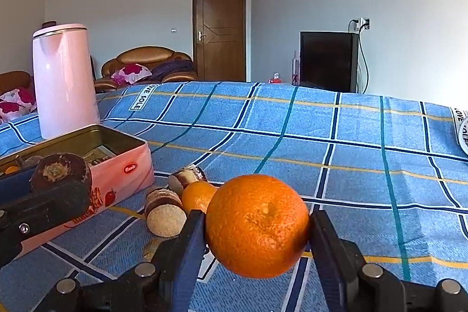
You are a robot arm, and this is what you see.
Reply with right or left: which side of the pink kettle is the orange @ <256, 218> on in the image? right
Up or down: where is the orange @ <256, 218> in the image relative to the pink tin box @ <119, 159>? down
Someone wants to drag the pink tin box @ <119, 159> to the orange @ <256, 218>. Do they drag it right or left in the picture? right
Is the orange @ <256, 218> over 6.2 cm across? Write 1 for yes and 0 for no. 0
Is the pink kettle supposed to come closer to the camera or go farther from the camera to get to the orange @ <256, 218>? closer
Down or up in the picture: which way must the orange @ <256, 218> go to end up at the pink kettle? up
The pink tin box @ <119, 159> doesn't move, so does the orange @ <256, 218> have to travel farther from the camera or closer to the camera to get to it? farther
